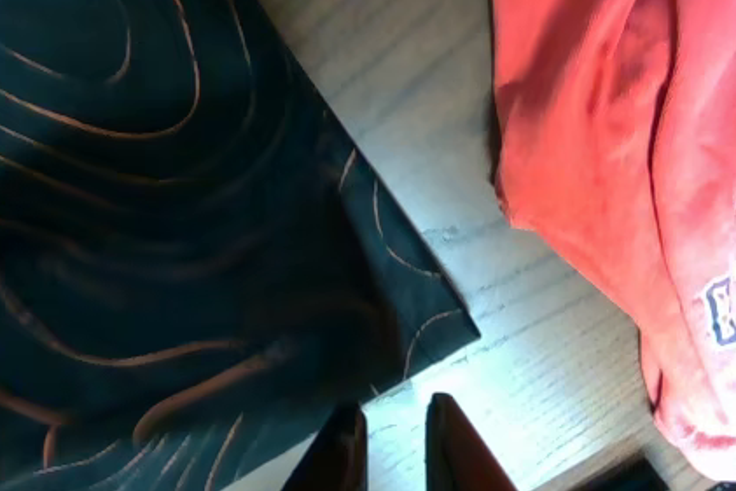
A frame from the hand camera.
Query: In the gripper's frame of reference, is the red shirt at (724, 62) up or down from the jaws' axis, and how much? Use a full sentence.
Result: In the gripper's frame, the red shirt sits relative to its pointing line, up or down, at 4.8 centimetres up.
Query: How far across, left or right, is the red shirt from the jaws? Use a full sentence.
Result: The lateral shift required before the jaws line up with the red shirt is 9.8 centimetres right.
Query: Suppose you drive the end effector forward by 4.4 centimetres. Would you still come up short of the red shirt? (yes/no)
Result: yes
